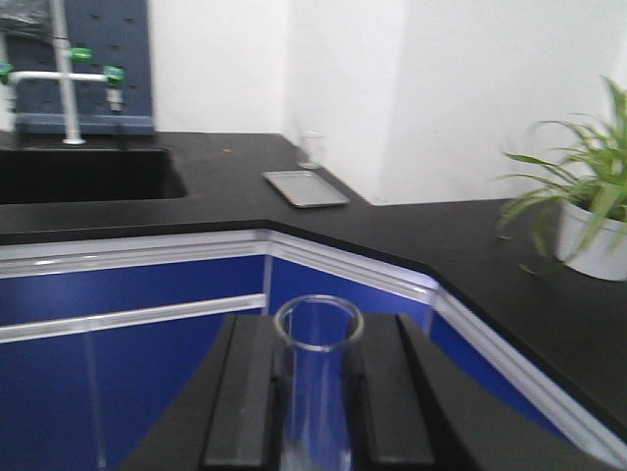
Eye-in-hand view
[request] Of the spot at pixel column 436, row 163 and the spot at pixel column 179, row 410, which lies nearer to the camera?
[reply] the spot at pixel column 179, row 410
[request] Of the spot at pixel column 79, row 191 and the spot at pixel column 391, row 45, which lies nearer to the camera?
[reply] the spot at pixel column 391, row 45
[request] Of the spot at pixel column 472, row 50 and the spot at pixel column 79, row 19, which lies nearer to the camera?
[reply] the spot at pixel column 472, row 50
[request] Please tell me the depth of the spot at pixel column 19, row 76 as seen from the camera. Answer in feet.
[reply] 4 ft
